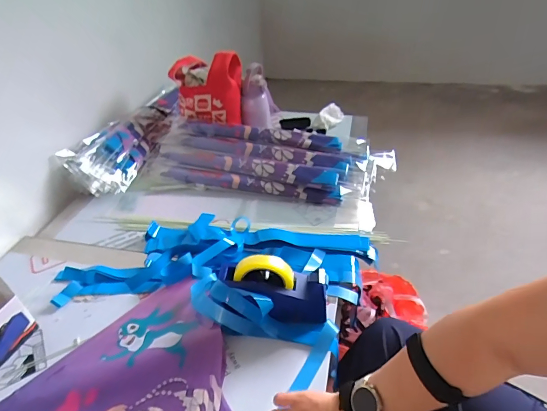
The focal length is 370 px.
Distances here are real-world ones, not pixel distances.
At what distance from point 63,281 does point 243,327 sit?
42.1 cm

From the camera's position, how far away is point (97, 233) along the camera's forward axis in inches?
36.94

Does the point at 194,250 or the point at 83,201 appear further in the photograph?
the point at 83,201

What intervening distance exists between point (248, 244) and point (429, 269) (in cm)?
90.8

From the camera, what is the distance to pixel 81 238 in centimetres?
93.0

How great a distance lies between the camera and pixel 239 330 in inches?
26.41

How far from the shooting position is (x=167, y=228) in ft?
3.012

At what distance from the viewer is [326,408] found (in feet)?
1.550

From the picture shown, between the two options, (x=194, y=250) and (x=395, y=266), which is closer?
(x=194, y=250)

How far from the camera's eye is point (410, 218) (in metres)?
1.722

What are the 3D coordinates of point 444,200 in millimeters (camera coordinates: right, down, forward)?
(787, -21, 1671)

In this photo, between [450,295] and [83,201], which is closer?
[83,201]

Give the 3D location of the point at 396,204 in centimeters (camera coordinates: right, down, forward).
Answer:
(58.1, -0.6, 171.5)

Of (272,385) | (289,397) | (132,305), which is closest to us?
(289,397)

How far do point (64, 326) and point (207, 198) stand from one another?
45.9 centimetres

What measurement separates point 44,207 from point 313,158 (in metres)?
0.746

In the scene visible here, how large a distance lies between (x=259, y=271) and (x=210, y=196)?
420 millimetres

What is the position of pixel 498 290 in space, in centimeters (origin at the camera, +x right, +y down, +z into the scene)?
(87.8, 33.3, 140.9)

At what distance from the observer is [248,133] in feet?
3.797

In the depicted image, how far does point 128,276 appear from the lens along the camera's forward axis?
813 mm

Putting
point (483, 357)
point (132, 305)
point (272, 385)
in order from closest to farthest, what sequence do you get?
point (483, 357)
point (272, 385)
point (132, 305)

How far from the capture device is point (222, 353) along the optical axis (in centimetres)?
63.4

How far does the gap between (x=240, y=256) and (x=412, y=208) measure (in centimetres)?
114.4
